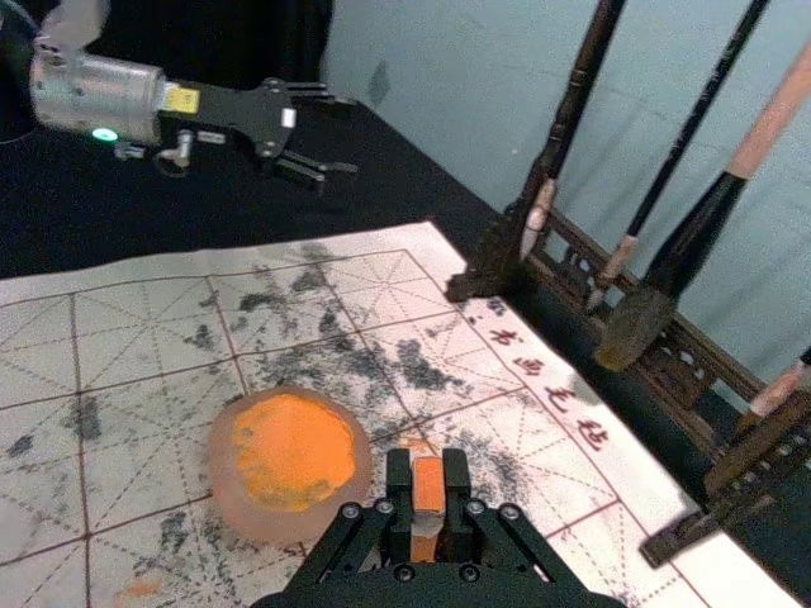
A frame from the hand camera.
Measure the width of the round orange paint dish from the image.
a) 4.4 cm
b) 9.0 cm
b
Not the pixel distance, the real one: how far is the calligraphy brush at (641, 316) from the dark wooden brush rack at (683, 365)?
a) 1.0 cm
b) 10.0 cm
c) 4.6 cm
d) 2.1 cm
c
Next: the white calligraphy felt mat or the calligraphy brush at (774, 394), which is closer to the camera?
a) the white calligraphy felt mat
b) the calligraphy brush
b
